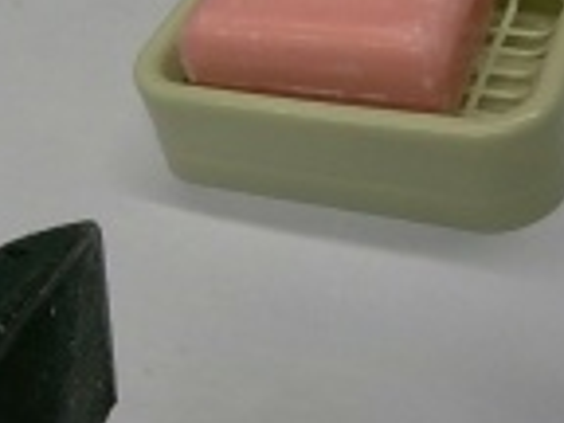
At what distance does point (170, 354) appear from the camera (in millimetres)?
218

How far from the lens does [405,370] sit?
0.197m

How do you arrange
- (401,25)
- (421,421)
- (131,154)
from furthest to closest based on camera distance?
1. (131,154)
2. (401,25)
3. (421,421)

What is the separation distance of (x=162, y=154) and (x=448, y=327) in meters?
0.112

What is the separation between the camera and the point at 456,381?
0.192 meters

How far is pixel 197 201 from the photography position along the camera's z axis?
252 mm

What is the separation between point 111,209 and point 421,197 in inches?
3.76

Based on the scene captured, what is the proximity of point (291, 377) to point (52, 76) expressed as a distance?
0.535 feet

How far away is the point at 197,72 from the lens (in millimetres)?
236

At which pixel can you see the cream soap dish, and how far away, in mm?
[377, 158], 214 mm

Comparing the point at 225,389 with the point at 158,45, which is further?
the point at 158,45

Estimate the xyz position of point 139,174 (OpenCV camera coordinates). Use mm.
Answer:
(-43, -11, 266)

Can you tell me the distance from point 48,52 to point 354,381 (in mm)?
189

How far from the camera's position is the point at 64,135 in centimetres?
28.8

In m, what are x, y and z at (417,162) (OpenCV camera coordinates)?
(0.034, -0.012, 0.209)

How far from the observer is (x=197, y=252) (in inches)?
9.39

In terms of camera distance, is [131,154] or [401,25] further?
[131,154]

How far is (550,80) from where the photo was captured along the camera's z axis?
202mm

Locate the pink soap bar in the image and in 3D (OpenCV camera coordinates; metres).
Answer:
(338, 17), at (0.015, -0.049, 0.218)
